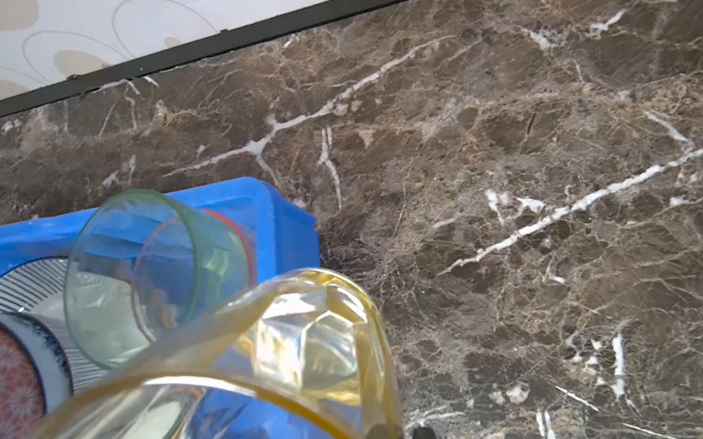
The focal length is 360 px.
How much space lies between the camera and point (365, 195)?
0.306 m

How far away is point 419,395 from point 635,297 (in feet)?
0.554

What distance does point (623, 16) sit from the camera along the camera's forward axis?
25.8 cm

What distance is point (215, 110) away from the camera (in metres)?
0.371

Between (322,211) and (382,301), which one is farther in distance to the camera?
(322,211)

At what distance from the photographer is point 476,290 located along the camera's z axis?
0.858 feet

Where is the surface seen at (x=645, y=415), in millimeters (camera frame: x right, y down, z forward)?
(198, 124, 210)

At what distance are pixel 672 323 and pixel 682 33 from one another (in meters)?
0.199

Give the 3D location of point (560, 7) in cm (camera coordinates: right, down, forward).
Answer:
(16.6, -15.7, 27.5)

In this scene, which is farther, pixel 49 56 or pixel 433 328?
pixel 49 56

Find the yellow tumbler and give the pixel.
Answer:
[200,427]

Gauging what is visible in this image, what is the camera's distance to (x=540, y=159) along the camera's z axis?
26.1 centimetres

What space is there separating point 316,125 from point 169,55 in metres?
0.203

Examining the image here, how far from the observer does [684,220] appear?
221mm

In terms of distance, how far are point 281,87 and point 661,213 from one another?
32.3cm

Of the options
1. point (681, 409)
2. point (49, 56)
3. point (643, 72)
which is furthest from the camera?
point (49, 56)

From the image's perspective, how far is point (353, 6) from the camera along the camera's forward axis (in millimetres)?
354

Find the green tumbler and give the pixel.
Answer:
(134,283)

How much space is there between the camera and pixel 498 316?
25.3 centimetres
